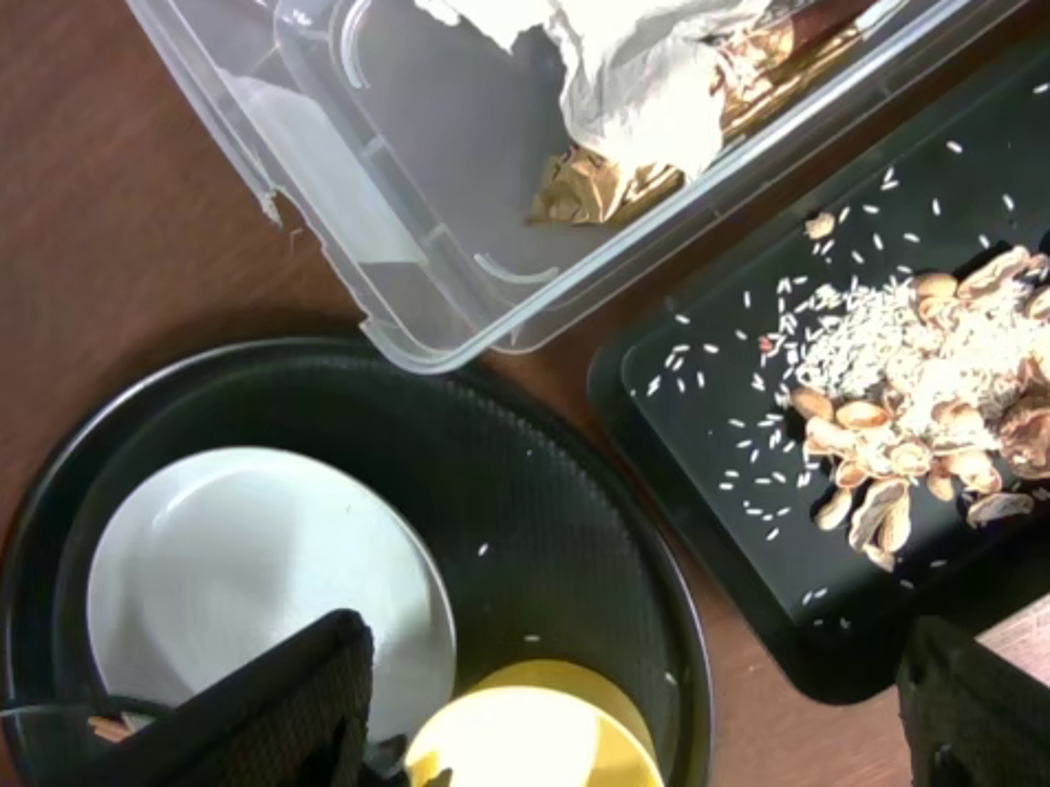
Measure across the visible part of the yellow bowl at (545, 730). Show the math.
Real span ~ 9.9 cm
Edges: (426, 724), (643, 724)
Span in the image = 643 - 426 = 217 px
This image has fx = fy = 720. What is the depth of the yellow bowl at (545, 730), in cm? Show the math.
Depth = focal length * real span / span in the image = 720 * 9.9 / 217 = 32.8 cm
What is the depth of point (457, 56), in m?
0.314
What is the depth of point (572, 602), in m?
0.342
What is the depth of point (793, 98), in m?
0.285
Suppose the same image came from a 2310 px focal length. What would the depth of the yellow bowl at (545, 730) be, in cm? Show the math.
Depth = focal length * real span / span in the image = 2310 * 9.9 / 217 = 105.4 cm
